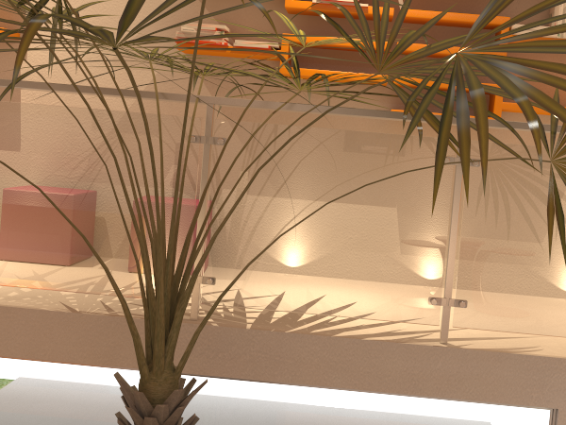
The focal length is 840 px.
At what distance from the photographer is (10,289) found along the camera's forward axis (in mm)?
3746

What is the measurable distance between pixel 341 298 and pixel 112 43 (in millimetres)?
1889

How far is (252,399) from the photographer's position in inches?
133

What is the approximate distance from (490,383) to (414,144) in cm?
98

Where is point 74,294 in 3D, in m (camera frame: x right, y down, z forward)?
(-0.91, 0.36, 3.75)

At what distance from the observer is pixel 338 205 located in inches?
129

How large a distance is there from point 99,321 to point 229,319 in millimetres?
516

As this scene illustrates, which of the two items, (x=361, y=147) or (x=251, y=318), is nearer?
(x=361, y=147)

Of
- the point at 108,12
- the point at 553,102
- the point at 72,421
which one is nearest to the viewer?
the point at 553,102

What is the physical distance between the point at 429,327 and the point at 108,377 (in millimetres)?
1358

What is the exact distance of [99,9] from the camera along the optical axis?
4755mm

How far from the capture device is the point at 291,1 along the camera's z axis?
444cm

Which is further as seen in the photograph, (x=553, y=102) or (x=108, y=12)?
(x=108, y=12)

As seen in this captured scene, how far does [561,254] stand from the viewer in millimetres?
3221

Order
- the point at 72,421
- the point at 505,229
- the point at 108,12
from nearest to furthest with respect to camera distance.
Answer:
the point at 505,229
the point at 72,421
the point at 108,12

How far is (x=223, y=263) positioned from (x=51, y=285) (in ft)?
2.29

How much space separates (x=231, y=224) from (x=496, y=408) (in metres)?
1.28

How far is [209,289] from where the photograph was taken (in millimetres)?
3359

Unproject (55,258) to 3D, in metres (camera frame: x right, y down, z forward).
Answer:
(-0.91, 0.18, 3.41)

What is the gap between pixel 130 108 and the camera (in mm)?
4782

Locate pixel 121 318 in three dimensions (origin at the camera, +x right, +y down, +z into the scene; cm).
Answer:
(-64, 42, 337)

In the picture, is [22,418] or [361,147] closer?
[361,147]

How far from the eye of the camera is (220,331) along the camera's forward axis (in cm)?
333
